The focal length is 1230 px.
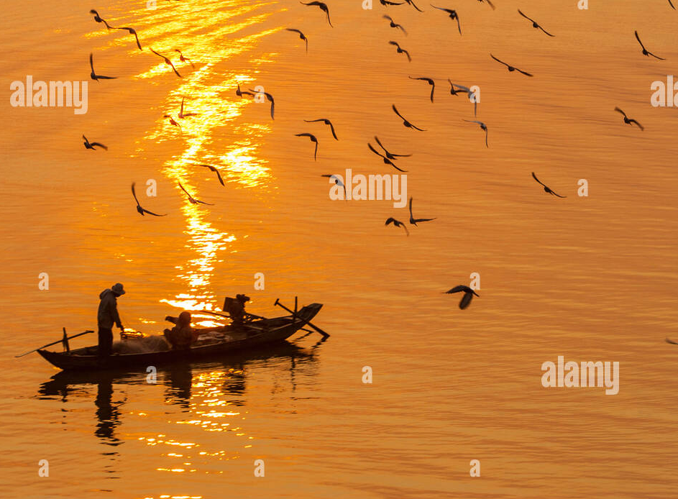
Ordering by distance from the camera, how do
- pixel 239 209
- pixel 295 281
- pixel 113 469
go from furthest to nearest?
pixel 239 209 → pixel 295 281 → pixel 113 469

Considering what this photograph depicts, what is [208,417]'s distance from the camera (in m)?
35.0

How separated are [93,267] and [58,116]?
87.5 feet

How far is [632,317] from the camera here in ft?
144

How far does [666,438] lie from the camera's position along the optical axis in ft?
111

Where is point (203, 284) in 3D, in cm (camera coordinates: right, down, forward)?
(-515, 132, 4668)

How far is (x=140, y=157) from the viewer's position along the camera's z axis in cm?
6555

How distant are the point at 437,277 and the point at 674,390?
510 inches

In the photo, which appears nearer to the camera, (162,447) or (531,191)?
(162,447)

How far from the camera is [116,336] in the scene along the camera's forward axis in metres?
41.2

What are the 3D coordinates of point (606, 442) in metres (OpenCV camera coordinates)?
(7.35, 5.30, 33.65)

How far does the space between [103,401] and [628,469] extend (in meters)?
15.2

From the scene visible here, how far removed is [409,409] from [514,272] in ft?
46.4

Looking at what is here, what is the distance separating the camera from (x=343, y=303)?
147ft

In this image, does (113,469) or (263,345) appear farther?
(263,345)

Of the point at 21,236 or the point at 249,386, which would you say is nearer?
the point at 249,386

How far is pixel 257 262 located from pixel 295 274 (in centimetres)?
231

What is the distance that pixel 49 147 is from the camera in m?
66.8

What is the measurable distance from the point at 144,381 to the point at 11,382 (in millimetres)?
4003

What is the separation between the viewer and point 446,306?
44977 millimetres

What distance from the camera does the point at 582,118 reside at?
2826 inches

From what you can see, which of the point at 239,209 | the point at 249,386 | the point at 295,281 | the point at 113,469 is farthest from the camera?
the point at 239,209

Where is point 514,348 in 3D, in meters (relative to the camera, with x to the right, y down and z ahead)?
(5.82, 3.28, 40.61)
